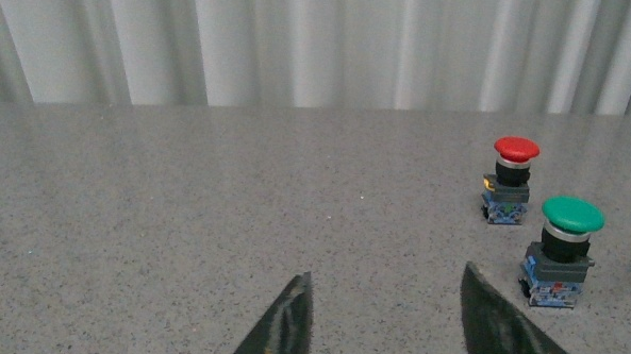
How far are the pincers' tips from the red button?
The distance separating the red button from the fingertips is 30.0 cm.
